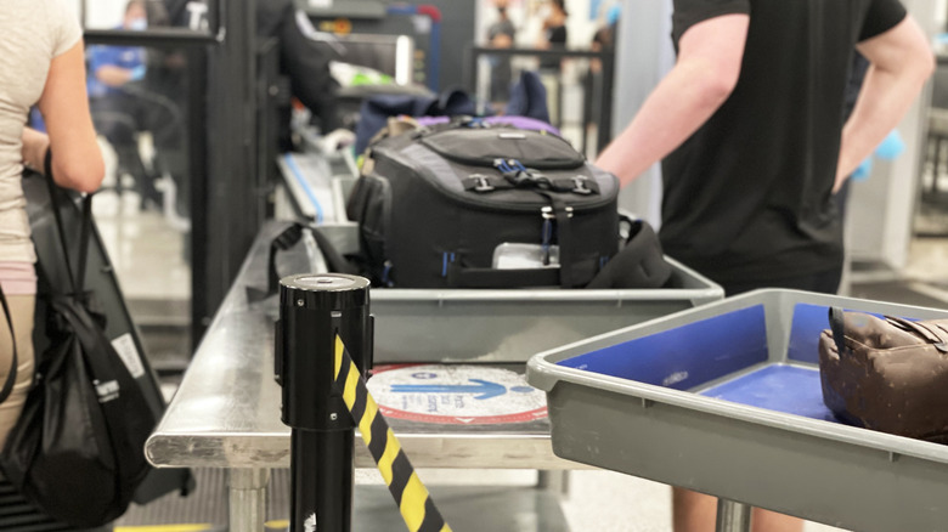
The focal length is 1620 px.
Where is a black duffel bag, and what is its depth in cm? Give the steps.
Position in the image: (483, 208)
Opposite edges: (349, 203), (616, 215)
Size in pixels = sqrt((616 - 349)**2 + (215 - 203)**2) = 267 px
True size ~ 33.8 cm
Distance from the camera = focal length * true size / size in pixels = 1620 * 33.8 / 267 = 205.1 cm
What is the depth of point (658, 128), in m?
2.146
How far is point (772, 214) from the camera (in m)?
2.302
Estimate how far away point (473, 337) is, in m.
2.008
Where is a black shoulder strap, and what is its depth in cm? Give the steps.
Position in the image: (58, 220)
Opposite edges: (46, 150), (73, 293)
Size in pixels = sqrt((73 - 46)**2 + (293 - 150)**2) = 146 px
True size ~ 20.5 cm
Distance from the camera = focal length * true size / size in pixels = 1620 * 20.5 / 146 = 227.5 cm
